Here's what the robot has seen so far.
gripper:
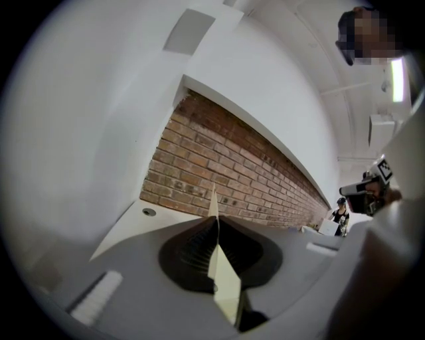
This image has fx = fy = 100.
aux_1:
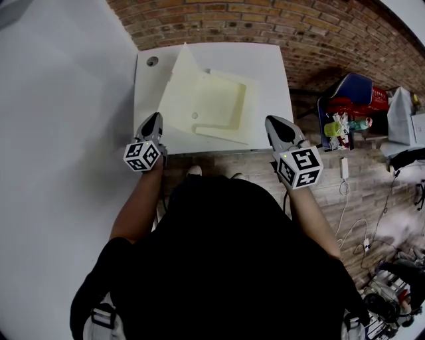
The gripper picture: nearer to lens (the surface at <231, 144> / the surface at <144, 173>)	the surface at <144, 173>
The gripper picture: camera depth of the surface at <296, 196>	103.9cm
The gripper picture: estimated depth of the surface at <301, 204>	113.6cm
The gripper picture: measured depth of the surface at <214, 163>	60.8cm
